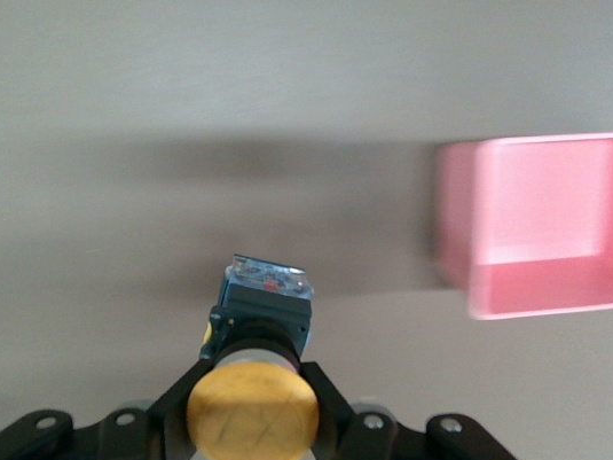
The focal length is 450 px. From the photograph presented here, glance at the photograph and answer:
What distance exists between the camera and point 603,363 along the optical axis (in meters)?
0.383

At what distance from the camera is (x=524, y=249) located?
0.346m

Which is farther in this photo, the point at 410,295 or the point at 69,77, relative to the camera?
the point at 410,295

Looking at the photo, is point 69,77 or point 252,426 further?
point 69,77

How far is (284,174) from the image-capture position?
0.307 meters

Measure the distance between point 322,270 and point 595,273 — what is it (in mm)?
197

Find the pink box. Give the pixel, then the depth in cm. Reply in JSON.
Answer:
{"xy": [517, 288], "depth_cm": 30.8}

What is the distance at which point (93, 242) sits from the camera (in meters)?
0.300

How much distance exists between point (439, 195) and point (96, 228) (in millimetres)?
244

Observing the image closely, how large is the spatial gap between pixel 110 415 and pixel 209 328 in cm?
5.8

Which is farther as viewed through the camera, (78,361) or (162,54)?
(78,361)

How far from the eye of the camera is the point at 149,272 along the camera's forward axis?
31.0 centimetres

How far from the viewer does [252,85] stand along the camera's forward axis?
0.291 metres

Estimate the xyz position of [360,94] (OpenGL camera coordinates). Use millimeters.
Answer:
(37, 92, -302)

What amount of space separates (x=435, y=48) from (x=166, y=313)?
0.265 meters

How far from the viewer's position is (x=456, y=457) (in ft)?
0.326

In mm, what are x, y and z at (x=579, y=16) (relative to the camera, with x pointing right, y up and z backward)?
(190, 149, -310)

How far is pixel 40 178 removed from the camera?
285mm

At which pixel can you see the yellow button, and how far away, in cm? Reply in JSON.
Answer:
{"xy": [253, 418], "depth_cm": 12.2}
